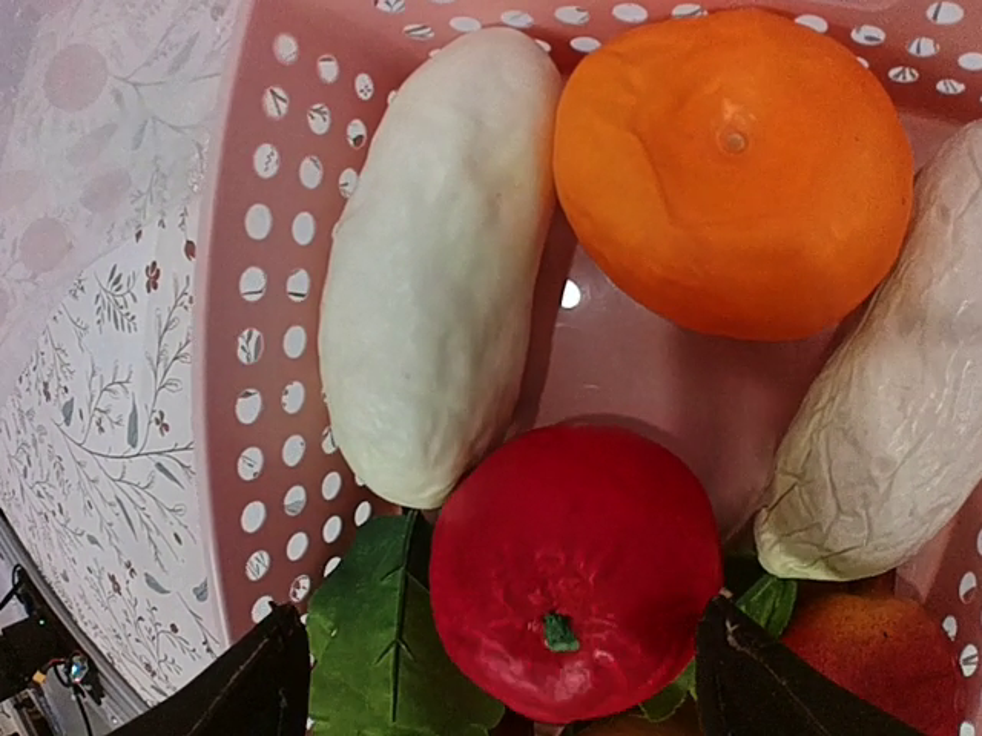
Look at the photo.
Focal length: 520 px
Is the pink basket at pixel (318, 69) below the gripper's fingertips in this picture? Nope.
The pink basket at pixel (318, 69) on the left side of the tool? Yep.
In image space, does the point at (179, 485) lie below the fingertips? Nope.
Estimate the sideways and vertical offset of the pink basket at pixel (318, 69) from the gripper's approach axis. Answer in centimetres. left: 4.6, then up: 10.7
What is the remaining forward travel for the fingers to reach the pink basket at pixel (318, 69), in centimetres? 7.5
